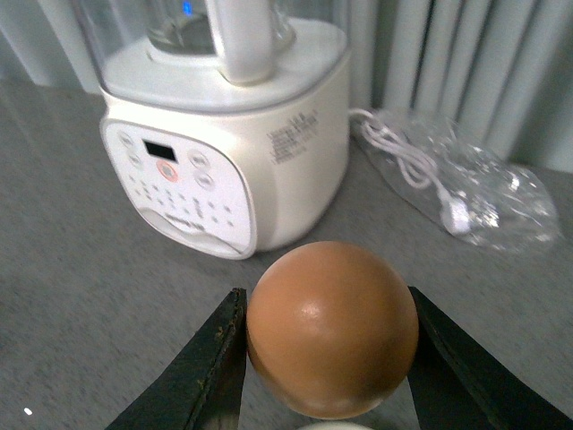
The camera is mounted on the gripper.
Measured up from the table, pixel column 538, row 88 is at 9.3 cm.
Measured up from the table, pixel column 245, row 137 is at 15.0 cm.
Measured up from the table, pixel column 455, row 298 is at 0.0 cm.
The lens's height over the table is 28.5 cm.
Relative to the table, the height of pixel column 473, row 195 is 3.7 cm.
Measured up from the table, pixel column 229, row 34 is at 21.0 cm.
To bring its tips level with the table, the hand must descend 19.7 cm.
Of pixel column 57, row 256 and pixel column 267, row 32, pixel column 57, row 256 is lower.
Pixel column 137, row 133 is 14.4 cm above the table.
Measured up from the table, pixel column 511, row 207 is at 3.7 cm.
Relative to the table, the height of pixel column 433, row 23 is 15.0 cm.
